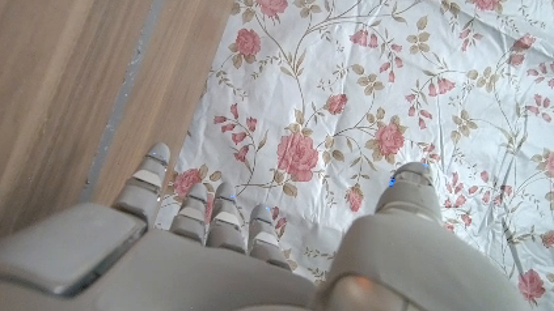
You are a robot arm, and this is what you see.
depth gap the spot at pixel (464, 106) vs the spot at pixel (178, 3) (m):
0.31
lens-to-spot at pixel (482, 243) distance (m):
0.59
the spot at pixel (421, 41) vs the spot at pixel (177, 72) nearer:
spot at pixel (177, 72)
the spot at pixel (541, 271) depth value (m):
0.61
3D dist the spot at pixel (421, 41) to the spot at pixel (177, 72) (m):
0.49
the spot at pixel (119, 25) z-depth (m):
0.20
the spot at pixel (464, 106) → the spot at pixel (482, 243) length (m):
0.25
